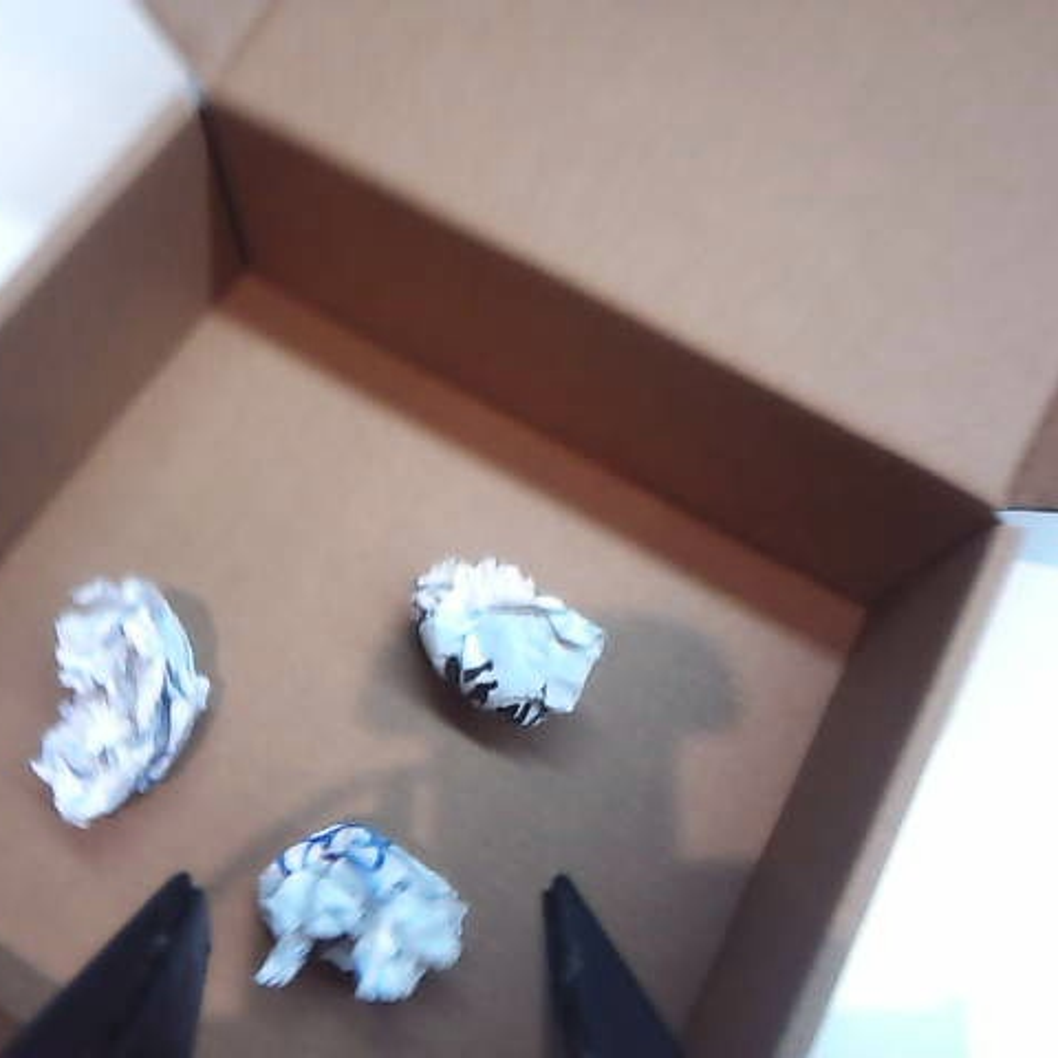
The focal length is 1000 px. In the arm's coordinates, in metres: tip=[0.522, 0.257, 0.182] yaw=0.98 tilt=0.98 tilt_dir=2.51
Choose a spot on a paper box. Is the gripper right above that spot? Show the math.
Paper box: at (682, 265)
Where the gripper would land: (394, 951)
Error right in the image ≈ 0.055 m
Error up in the image ≈ 0.137 m
Image right, in the arm's axes = (cos(yaw), sin(yaw)) = (cos(0.98), sin(0.98)) = (0.557, 0.830)
Image up, in the arm's axes = (-sin(yaw), cos(yaw)) = (-0.830, 0.557)
Move = error right × image right + error up × image up = 0.055 × (0.557, 0.830) + 0.137 × (-0.830, 0.557) = (-0.083, 0.122) m
Goal = tip + move = (0.522, 0.257) + (-0.083, 0.122) = (0.439, 0.379) m
Length of the move = √((-0.083)² + 0.122²) = 0.148 m
Lined up (within 0.02 m)? 0.148 ≥ 0.02, so no
